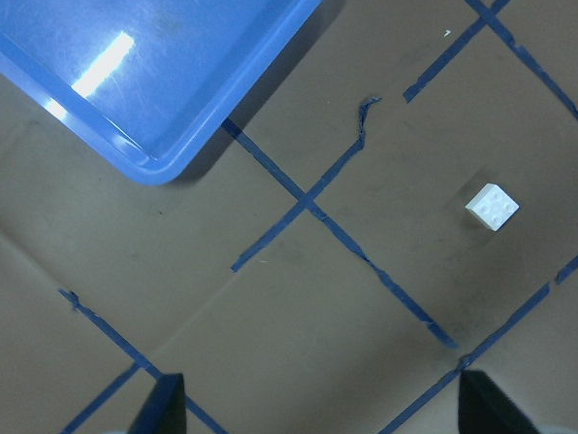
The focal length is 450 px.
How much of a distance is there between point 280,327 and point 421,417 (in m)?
0.18

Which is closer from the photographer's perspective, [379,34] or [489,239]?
[379,34]

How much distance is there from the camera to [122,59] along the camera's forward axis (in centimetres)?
42.8

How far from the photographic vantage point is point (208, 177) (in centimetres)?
44.4

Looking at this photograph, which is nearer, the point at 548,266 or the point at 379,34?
the point at 379,34

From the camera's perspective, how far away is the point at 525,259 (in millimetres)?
453

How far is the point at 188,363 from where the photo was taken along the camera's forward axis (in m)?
0.47

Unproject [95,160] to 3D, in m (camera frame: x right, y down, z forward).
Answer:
(-0.190, -0.055, 0.443)

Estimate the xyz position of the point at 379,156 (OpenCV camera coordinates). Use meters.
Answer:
(0.088, -0.058, 0.440)

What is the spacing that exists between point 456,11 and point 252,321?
359 millimetres

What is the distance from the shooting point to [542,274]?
45.5 centimetres

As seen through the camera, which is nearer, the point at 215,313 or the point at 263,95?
the point at 263,95

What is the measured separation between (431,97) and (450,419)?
1.099ft

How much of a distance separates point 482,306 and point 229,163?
0.964 ft

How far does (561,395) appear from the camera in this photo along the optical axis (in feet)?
1.55

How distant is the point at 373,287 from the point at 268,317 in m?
0.11

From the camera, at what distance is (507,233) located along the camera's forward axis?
0.45m

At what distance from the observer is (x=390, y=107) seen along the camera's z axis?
0.43 m

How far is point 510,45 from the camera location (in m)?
0.42

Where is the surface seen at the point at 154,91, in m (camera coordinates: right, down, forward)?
(-0.129, -0.120, 0.433)

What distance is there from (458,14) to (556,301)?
30.0 centimetres
